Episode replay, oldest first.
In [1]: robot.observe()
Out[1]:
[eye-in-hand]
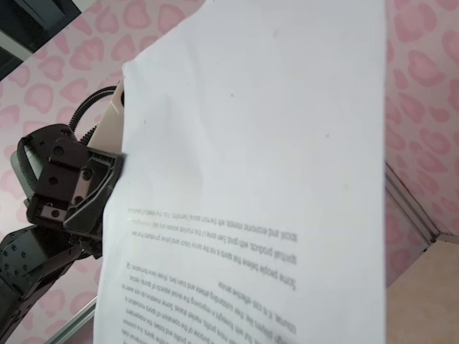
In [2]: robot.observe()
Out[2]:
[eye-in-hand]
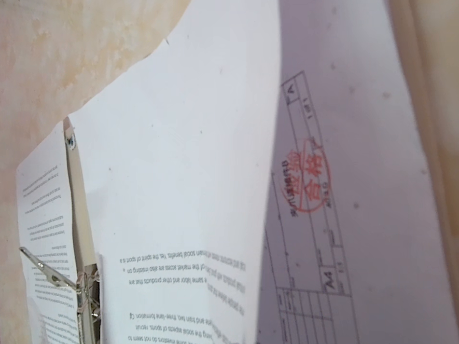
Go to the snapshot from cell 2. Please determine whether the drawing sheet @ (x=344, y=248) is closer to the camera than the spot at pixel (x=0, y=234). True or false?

true

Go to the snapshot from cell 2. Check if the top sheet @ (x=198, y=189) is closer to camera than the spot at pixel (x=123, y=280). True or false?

true

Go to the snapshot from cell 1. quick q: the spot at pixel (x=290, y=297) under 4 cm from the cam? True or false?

false

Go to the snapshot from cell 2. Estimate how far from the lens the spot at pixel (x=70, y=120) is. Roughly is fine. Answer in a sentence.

The camera sees the spot at pixel (x=70, y=120) at a depth of 28 cm.

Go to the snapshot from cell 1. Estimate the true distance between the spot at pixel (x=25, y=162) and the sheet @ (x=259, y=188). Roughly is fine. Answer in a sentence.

Between the spot at pixel (x=25, y=162) and the sheet @ (x=259, y=188), the distance is 32 cm.

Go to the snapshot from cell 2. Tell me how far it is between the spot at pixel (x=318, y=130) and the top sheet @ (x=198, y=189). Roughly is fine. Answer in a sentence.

The actual distance between the spot at pixel (x=318, y=130) and the top sheet @ (x=198, y=189) is close to 7 cm.

